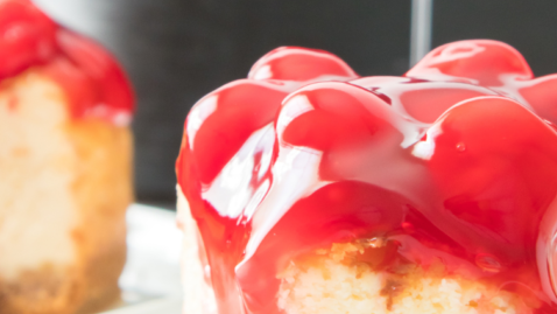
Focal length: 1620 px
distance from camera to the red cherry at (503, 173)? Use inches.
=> 8.1 inches
